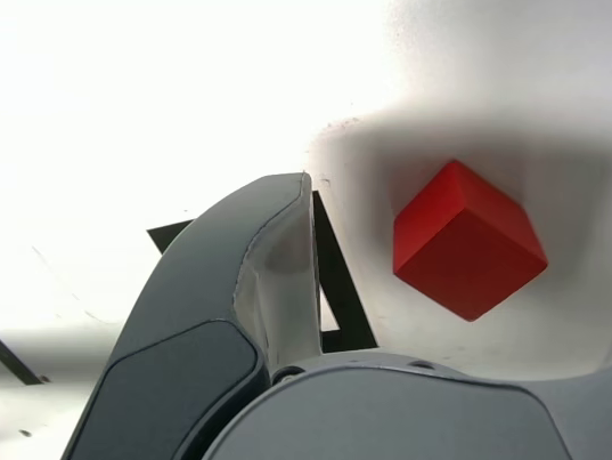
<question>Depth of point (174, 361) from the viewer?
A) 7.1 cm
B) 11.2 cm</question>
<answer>A</answer>
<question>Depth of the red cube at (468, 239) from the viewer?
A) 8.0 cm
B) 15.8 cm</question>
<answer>B</answer>
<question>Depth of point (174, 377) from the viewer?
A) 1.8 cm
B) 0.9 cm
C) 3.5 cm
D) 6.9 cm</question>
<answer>D</answer>
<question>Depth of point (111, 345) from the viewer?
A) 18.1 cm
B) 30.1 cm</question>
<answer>B</answer>
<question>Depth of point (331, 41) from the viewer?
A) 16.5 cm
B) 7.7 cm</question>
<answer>A</answer>
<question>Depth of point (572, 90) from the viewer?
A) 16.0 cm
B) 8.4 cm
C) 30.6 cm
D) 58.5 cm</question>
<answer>A</answer>
